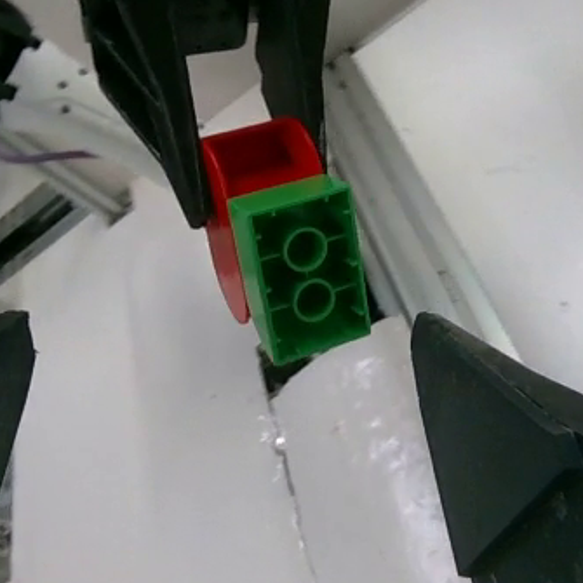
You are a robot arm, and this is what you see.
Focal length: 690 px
<question>Suppose the gripper extends 1 inch forward. Do the fingertips end up short of the point level with the small green brick at <294, 227>? Answer yes or no.</question>
<answer>Yes.</answer>
<question>If the gripper wants to line up with the small green brick at <294, 227>, which way should it move laterally?</question>
<answer>Right.</answer>
